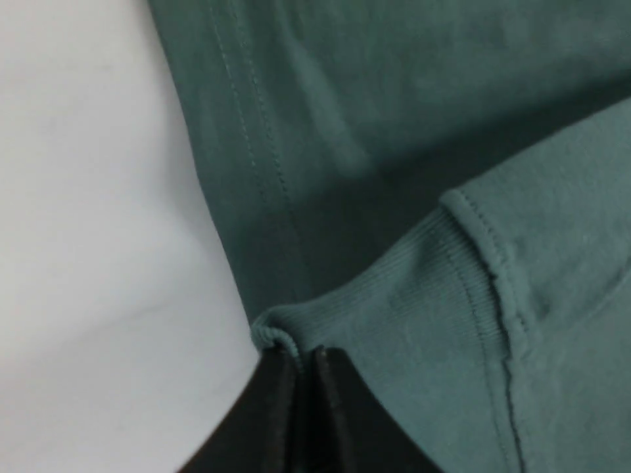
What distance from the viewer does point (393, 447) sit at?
0.264ft

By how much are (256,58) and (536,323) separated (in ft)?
0.333

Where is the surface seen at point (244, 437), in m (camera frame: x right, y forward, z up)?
(-0.010, 0.081, -0.028)

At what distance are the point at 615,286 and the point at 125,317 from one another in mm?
137

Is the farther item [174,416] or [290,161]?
[174,416]

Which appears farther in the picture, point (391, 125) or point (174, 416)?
point (174, 416)

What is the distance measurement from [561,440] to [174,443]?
0.114m

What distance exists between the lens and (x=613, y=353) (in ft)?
0.545

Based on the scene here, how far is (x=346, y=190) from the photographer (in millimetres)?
158

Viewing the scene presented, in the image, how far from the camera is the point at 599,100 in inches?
6.23

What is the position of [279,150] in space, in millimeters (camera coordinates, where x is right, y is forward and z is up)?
(-10, 156, 23)

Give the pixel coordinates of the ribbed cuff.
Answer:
(393,309)

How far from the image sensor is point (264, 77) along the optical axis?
6.05 inches

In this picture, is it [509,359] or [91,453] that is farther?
[91,453]

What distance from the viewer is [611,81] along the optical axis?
15.8 cm

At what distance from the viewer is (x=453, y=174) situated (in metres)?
0.158

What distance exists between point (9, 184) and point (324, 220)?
0.090 m

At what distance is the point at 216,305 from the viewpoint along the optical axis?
0.173 meters
